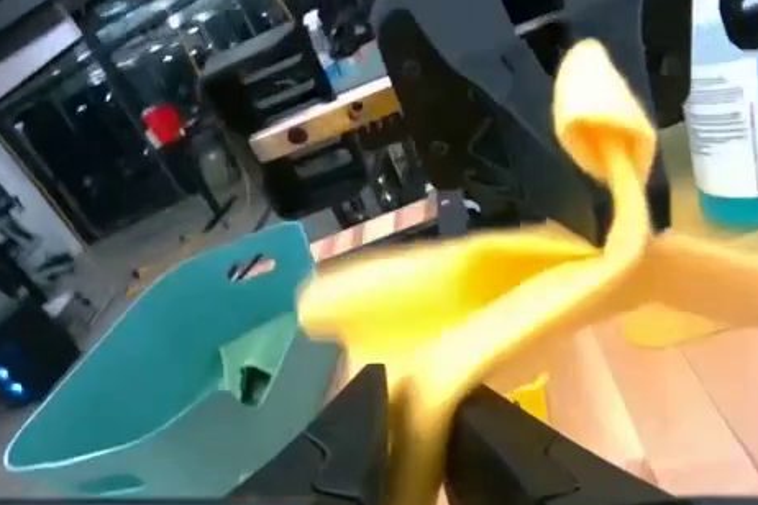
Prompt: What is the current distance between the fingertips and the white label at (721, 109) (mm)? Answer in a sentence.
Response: Distance from the claw tips to the white label at (721, 109) is estimated at 357 mm.

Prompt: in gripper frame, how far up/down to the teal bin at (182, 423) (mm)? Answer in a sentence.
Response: The TCP, moving up or down in the gripper's own frame to center on the teal bin at (182, 423), needs to go 116 mm down.

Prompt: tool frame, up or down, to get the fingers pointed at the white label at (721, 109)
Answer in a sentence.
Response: In the gripper's frame, pointing straight at the white label at (721, 109) requires the gripper to move up.

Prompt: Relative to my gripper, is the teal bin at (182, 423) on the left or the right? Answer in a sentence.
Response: The teal bin at (182, 423) lies to the gripper's left.

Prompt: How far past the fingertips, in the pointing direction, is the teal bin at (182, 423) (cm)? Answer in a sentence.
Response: Along the gripper's pointing direction, the teal bin at (182, 423) lies ahead of the fingertips by 16.3 cm.

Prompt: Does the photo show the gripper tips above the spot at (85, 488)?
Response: Yes.

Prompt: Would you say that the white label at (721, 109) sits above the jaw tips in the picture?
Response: Yes.

